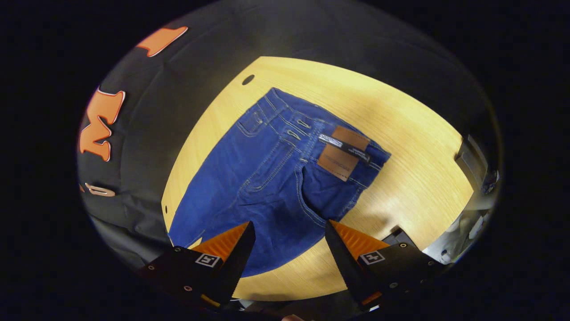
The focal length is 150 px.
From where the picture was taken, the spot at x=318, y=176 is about 15.6 cm away.
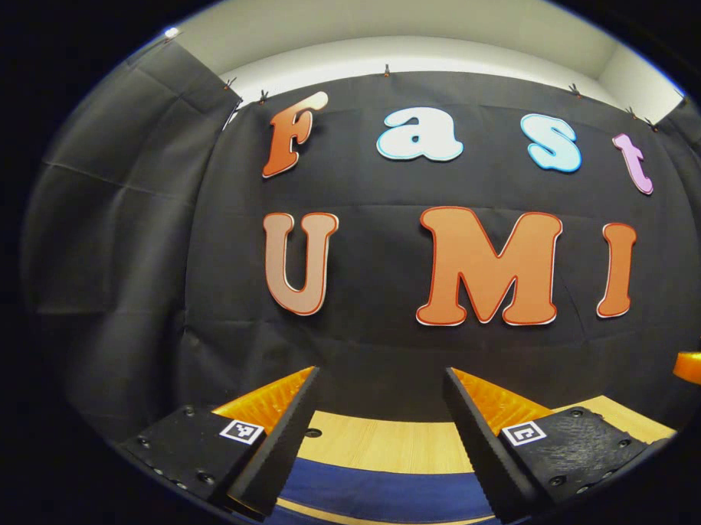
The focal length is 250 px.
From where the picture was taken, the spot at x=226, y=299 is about 75.9 cm away.
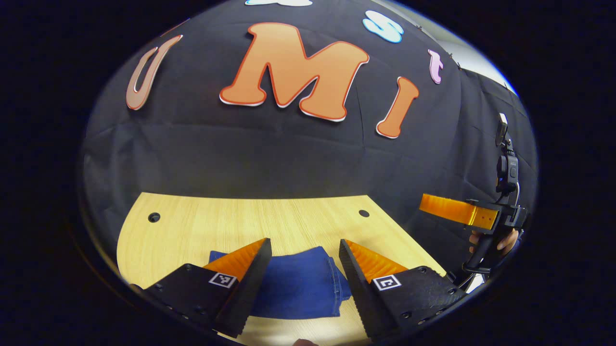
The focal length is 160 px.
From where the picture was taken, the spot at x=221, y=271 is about 7.5 cm away.
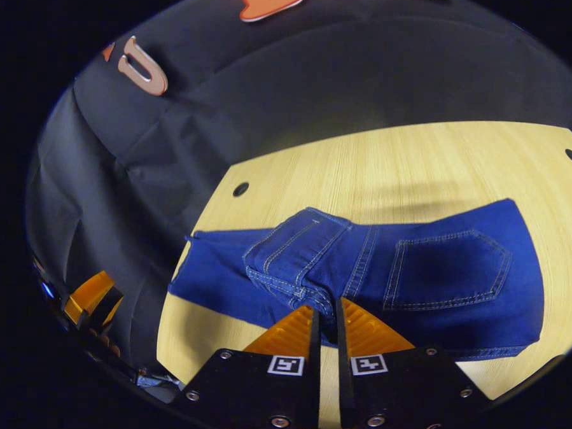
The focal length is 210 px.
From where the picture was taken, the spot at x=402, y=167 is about 28.9 cm away.
